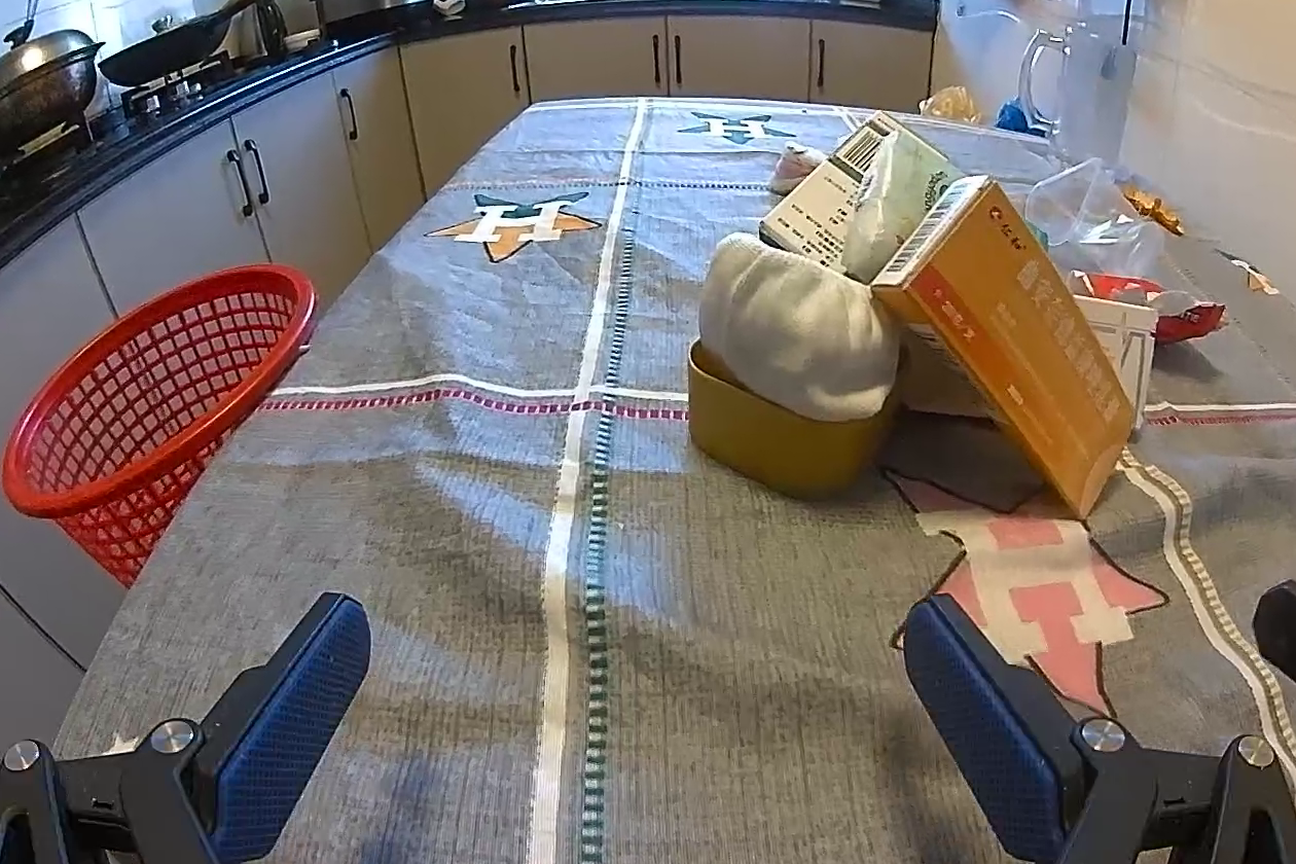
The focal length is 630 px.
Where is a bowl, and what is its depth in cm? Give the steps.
Pixel: (769, 439)
Endpoints: (688, 404), (876, 456)
Size in the image = √((876 - 688)² + (456 - 404)²) = 195 px
Real size ≈ 6.2 cm
Distance = focal length × real size / size in the image = 630 × 6.2 / 195 = 20.0 cm
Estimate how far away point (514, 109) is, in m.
1.550
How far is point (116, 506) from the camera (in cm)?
19.5
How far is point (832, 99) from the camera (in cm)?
145.7
